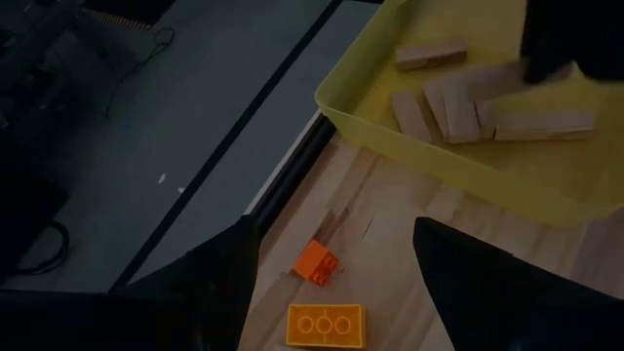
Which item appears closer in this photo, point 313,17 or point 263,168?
point 263,168

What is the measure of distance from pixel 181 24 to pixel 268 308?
2659 mm

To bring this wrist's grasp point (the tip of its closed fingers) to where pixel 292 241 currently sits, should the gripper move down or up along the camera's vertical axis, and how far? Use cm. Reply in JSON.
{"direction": "down", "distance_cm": 4.5}

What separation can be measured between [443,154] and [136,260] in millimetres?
1619

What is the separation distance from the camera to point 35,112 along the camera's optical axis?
2.268 meters

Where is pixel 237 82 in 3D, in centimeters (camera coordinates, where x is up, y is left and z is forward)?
(56.6, 45.5, 186.5)

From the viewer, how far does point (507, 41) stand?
34.7cm

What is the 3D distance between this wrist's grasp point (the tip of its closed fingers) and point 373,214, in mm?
208

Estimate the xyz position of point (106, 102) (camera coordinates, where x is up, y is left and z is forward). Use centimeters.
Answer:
(54.2, 149.6, 225.3)

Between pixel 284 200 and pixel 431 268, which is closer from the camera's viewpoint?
pixel 431 268

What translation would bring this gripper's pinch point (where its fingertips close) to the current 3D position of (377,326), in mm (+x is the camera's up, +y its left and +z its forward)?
(-106, -44, 155)

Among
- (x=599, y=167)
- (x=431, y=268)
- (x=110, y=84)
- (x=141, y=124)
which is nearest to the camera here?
(x=431, y=268)

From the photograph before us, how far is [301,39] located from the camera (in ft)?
6.031

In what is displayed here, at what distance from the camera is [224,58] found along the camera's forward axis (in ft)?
6.629

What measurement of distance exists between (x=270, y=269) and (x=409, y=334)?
142mm

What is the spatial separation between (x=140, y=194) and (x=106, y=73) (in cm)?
137.1

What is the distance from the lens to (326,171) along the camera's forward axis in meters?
0.353

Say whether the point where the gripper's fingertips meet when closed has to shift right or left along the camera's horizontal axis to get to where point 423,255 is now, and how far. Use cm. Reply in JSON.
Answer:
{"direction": "right", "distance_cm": 2.5}

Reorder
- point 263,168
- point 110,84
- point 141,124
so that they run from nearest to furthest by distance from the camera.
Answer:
point 263,168
point 141,124
point 110,84

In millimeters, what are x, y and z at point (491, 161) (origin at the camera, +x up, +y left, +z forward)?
(16, -167, 294)

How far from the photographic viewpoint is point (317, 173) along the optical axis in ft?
1.166

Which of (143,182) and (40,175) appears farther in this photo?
(40,175)

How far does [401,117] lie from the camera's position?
0.331 metres

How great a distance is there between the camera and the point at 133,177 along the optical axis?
1786mm

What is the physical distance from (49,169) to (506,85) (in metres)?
2.674

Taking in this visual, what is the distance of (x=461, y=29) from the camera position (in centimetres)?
37.6

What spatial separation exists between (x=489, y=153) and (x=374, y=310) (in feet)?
0.593
